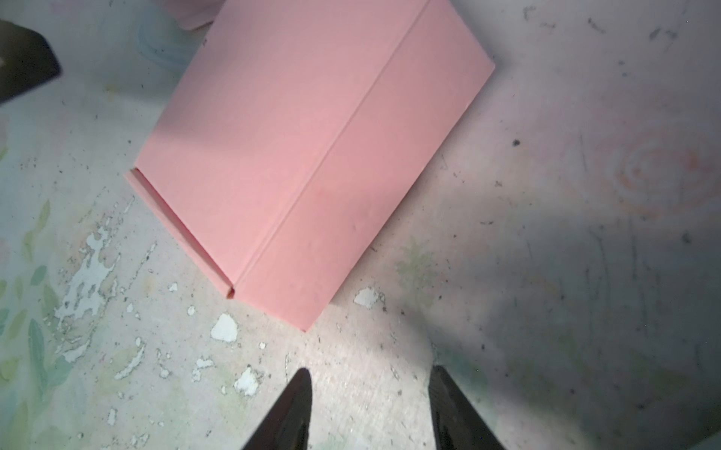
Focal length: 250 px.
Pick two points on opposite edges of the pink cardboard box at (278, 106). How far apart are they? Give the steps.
Real span ≈ 13.0 cm
Edge pixels: (198, 50), (404, 195)
Span in the image = √((404 − 198)² + (195 − 50)²) = 252 px
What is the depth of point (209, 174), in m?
0.12
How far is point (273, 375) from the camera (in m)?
0.15
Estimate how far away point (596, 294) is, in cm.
11.1
